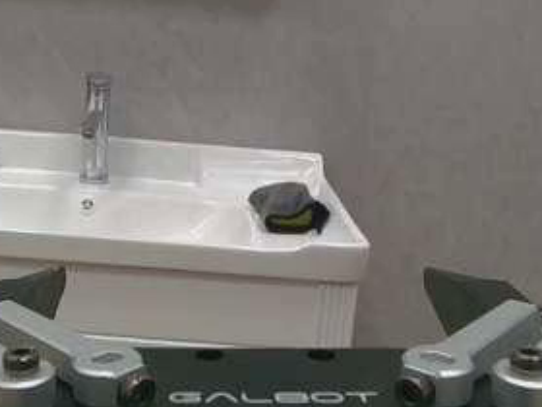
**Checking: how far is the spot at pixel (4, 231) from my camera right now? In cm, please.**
Roughly 92.7 centimetres.

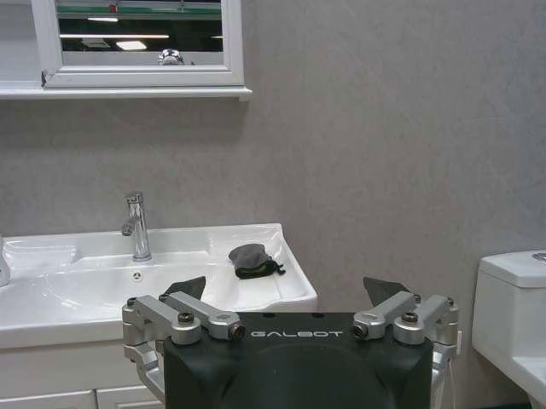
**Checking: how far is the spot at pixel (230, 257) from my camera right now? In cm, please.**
Roughly 88.6 centimetres.

